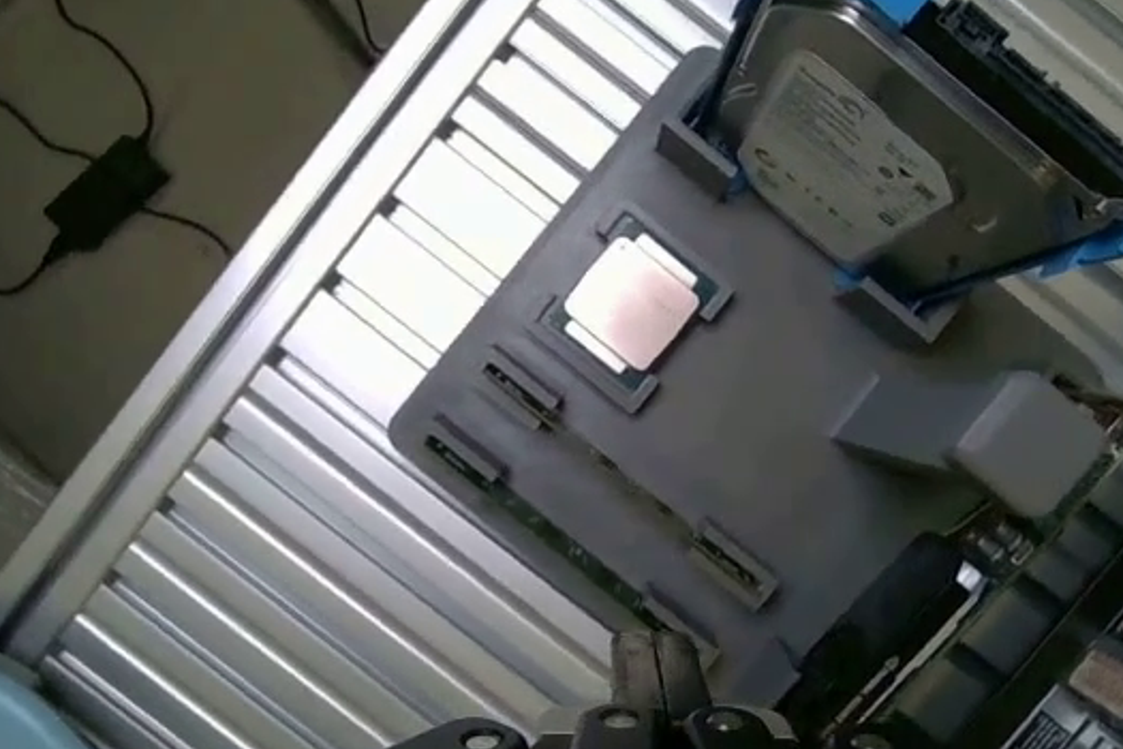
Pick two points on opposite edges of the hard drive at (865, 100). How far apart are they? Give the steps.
Real size ≈ 9.8 cm
Opposite edges: (758, 11), (1044, 250)
Size in pixels = √((1044 − 758)² + (250 − 11)²) = 373 px
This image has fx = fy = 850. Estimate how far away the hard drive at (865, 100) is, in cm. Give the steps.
Depth = focal length × real size ÷ size in pixels = 850 × 9.8 ÷ 373 = 22.3 cm
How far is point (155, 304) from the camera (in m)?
1.192
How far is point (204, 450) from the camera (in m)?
0.358
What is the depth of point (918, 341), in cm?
30.6
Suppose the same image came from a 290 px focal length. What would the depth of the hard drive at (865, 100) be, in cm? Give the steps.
Depth = focal length × real size ÷ size in pixels = 290 × 9.8 ÷ 373 = 7.6 cm
